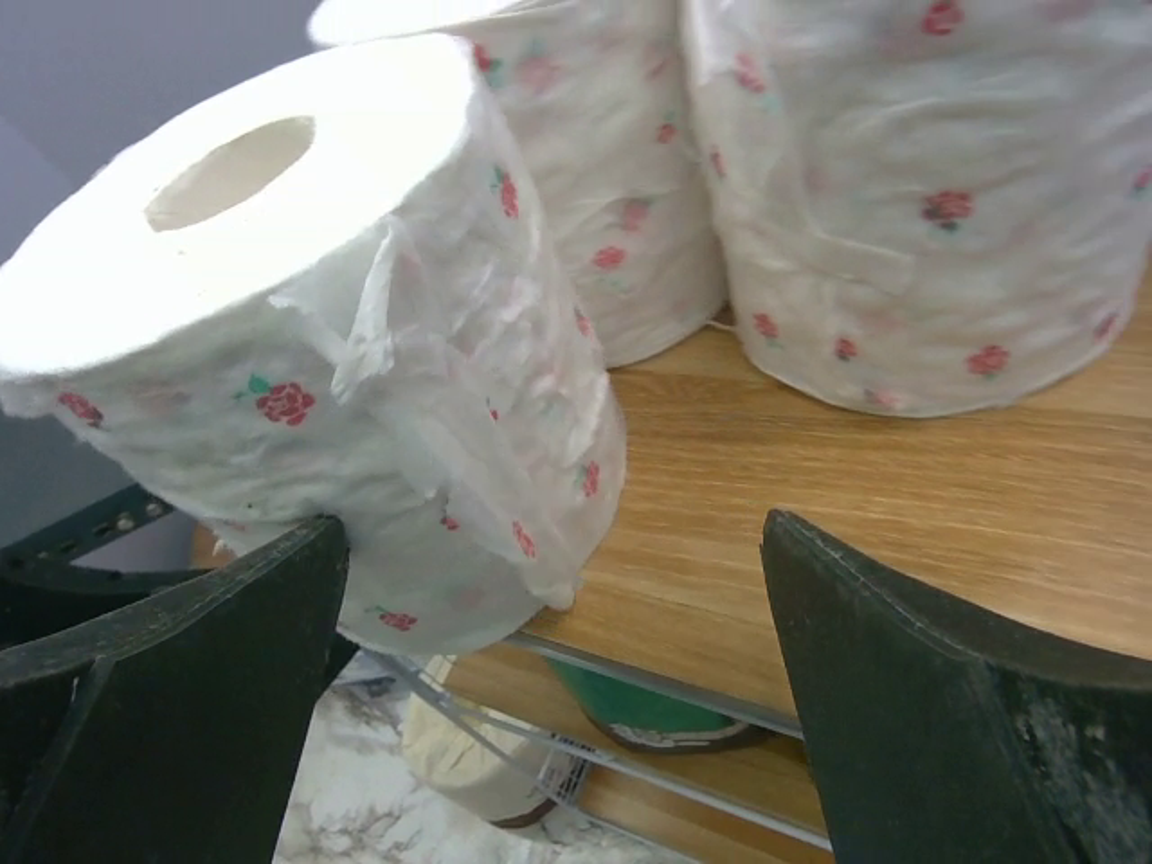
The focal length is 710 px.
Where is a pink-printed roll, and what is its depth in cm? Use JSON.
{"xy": [344, 344], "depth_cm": 11.2}
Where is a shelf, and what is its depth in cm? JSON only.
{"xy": [900, 522], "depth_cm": 17.2}
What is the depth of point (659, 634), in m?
0.175
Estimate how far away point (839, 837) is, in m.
0.105
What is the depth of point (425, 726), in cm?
50.8
